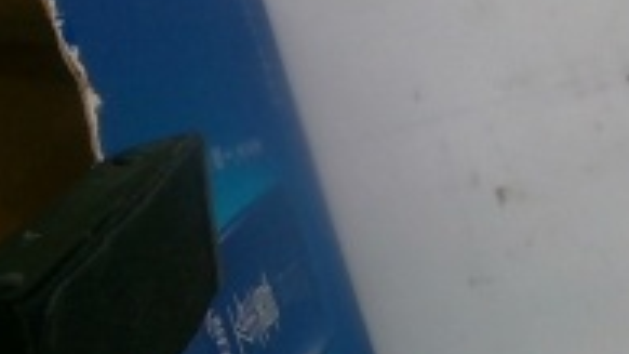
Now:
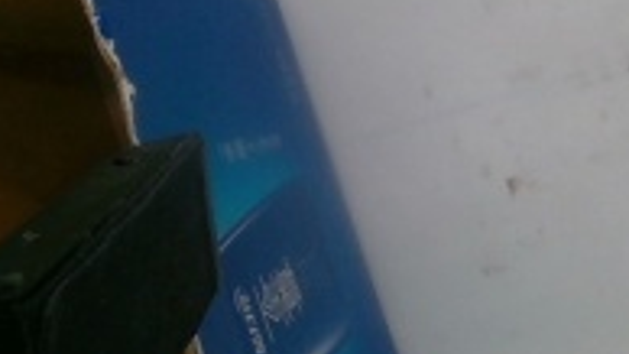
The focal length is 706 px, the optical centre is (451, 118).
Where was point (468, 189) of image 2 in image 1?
[456, 198]
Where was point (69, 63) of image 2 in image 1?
[40, 55]
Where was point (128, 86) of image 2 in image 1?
[92, 97]
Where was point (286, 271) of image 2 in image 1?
[264, 287]
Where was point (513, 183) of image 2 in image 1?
[503, 193]
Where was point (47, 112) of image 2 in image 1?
[14, 107]
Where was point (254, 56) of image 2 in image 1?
[235, 56]
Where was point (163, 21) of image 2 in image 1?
[136, 22]
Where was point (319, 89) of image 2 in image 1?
[303, 89]
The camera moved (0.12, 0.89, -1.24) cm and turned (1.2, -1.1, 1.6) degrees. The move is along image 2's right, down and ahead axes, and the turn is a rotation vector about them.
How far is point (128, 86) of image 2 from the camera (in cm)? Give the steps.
In image 1: (92, 97)
Lens distortion: small
Corrected for the turn = (92, 97) rotated by (-1.2, 1.1, -1.6) degrees = (109, 122)
Parallax in y = 122 - 86 = 36 px
Pixels from centre = 122 - 118 = 4 px
Depth = (focal length * move down - pixels from centre * move ahead) / parallax = (706 * 0.89 - 4 * (-1.24)) / 36 = (628.34 - (-4.96)) / 36 = 633.3 / 36 = 17.6 cm
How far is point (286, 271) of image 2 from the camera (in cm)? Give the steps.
In image 1: (264, 287)
Lens distortion: small
Corrected for the turn = (264, 287) rotated by (-1.2, 1.1, -1.6) degrees = (282, 307)
Parallax in y = 307 - 271 = 36 px
Pixels from centre = 307 - 118 = 189 px
Depth = (focal length * move down - pixels from centre * move ahead) / parallax = (706 * 0.89 - 189 * (-1.24)) / 36 = (628.34 - (-234.36)) / 36 = 862.7 / 36 = 24.0 cm
